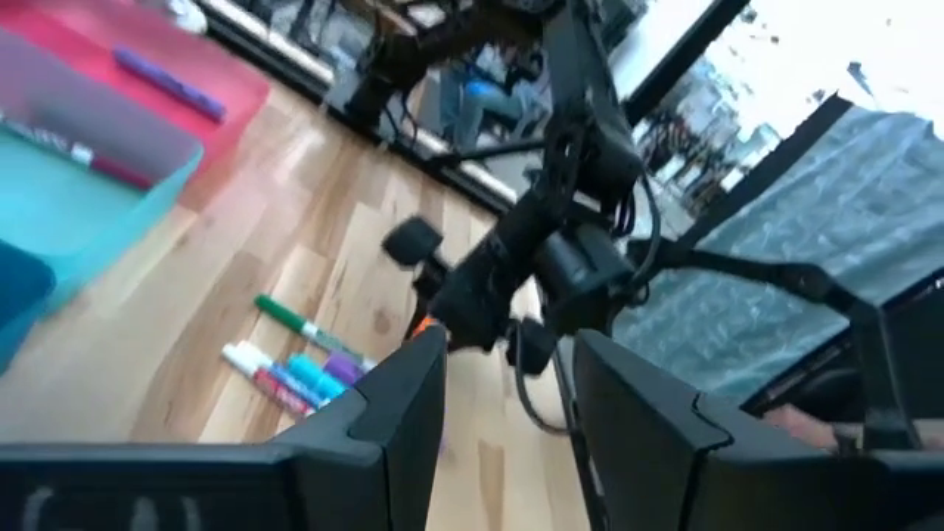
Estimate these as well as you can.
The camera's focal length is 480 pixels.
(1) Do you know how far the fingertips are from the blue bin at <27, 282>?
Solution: ~290 millimetres
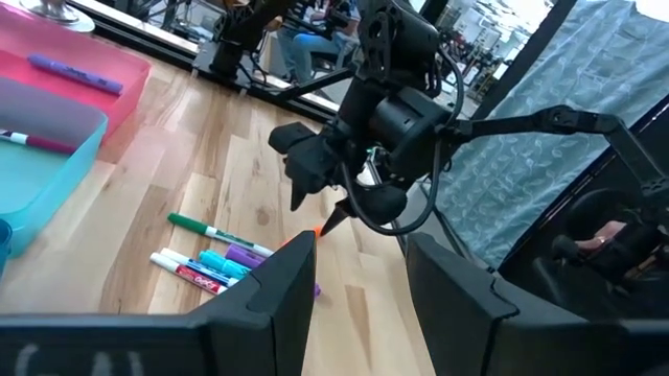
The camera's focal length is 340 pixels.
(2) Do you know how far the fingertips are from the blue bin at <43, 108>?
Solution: ~447 millimetres
